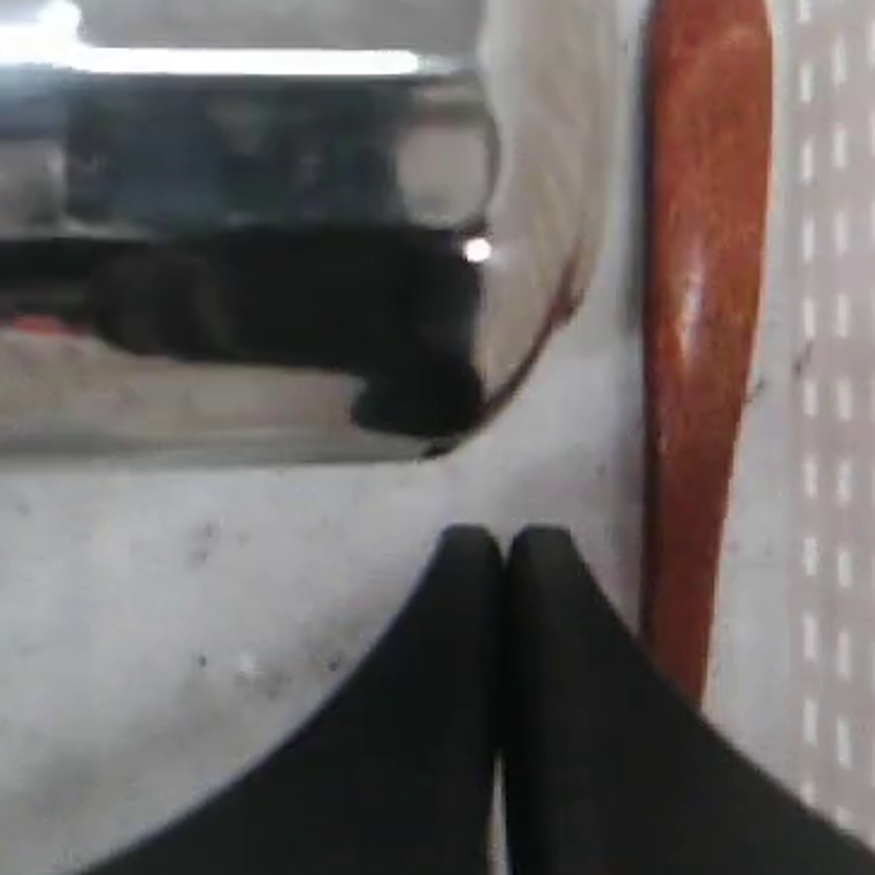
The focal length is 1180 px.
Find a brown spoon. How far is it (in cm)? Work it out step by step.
Position in the image: (710, 34)
Endpoints: (648, 330), (753, 331)
Span in the image = √((753 - 648)² + (331 - 330)²) = 105 px
Real span ≈ 1.2 cm
Depth = focal length × real span / span in the image = 1180 × 1.2 / 105 = 13.5 cm
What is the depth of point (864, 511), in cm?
14.1
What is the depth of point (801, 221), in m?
0.149
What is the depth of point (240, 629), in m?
0.140
